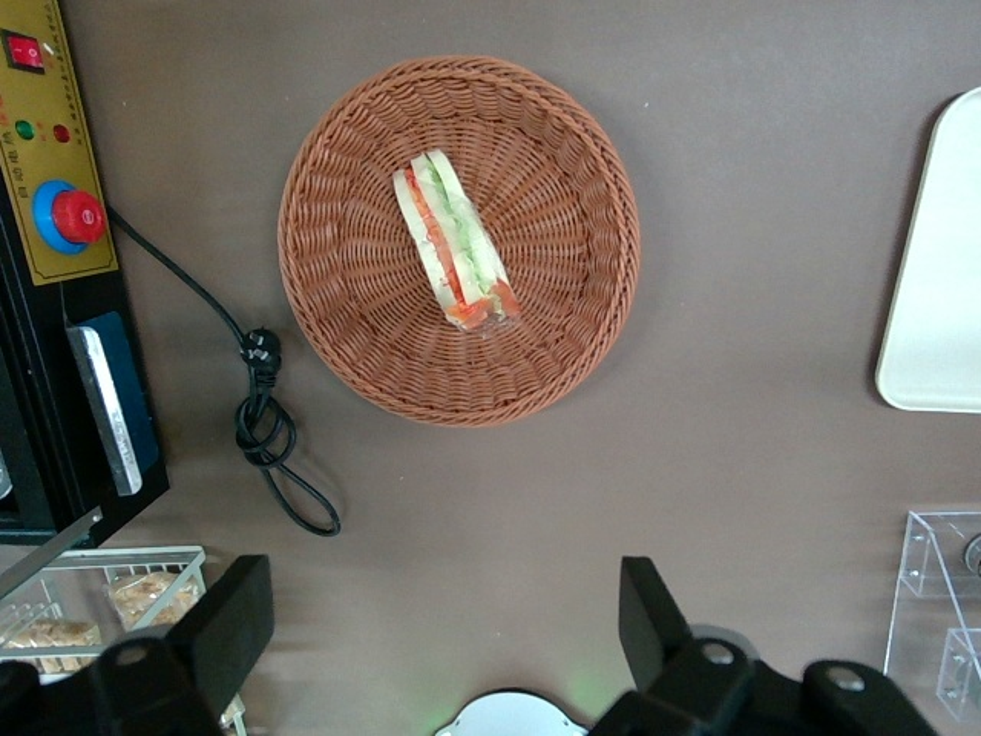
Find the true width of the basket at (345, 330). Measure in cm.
28.9 cm
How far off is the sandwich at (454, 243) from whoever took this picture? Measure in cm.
43.7 cm
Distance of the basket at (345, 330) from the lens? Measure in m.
0.527 m
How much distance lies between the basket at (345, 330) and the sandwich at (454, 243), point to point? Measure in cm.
14.8 cm
